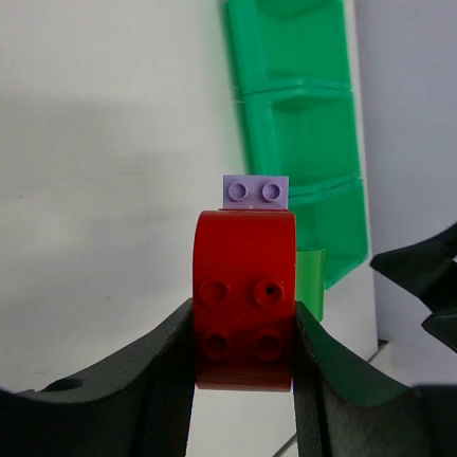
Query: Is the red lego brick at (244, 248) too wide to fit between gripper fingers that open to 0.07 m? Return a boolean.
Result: false
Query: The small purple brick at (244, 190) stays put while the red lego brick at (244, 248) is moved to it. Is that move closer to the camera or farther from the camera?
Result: farther
